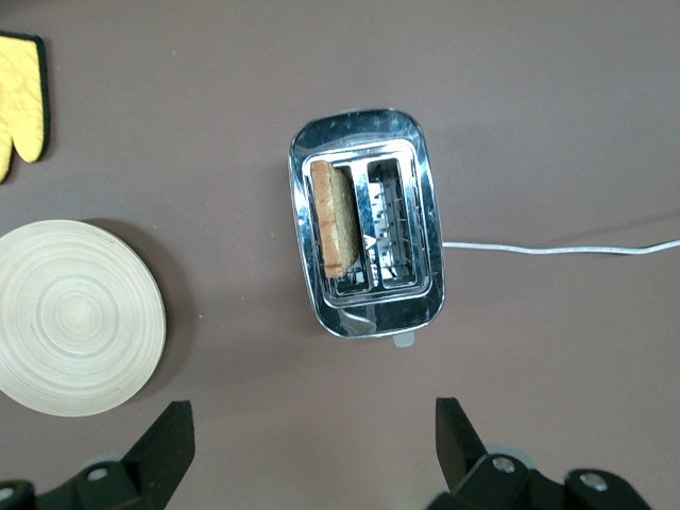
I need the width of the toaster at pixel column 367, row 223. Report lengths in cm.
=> around 15.4 centimeters
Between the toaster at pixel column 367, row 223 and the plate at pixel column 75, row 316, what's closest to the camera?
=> the toaster
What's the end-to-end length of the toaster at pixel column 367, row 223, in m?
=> around 0.246 meters
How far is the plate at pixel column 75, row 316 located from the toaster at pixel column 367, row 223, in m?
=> around 0.493 meters
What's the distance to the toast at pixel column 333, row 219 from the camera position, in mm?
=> around 357 millimeters
